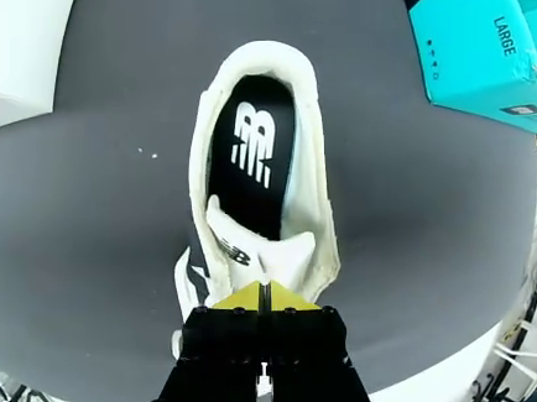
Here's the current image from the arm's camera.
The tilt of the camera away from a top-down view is 12°.
